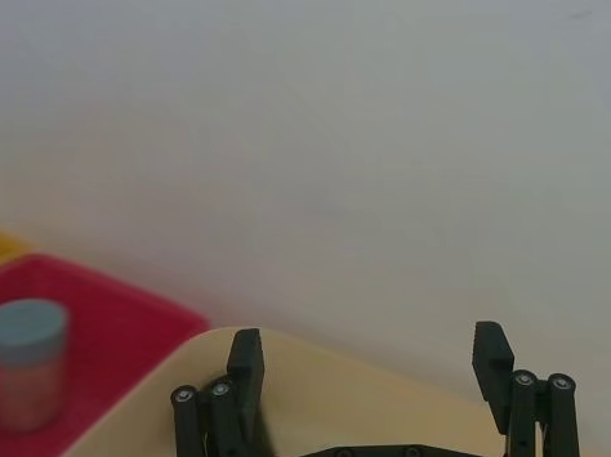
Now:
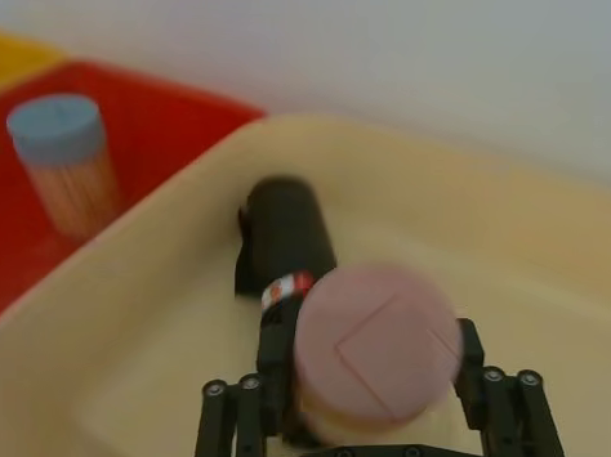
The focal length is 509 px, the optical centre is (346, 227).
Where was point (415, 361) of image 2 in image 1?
out of view
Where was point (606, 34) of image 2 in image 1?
[439, 275]
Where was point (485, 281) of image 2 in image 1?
out of view
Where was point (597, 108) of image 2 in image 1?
[435, 323]
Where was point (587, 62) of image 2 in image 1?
[427, 291]
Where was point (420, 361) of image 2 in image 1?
out of view
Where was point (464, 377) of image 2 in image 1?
on the gripper
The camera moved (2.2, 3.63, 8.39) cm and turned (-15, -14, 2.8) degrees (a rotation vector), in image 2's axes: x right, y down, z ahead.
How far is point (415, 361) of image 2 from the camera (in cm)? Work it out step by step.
Match in image 1: out of view, so can't triangulate
Estimated depth ≈ 15.2 cm
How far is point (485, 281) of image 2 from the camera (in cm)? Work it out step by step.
Match in image 1: out of view, so can't triangulate
Estimated depth ≈ 32.2 cm
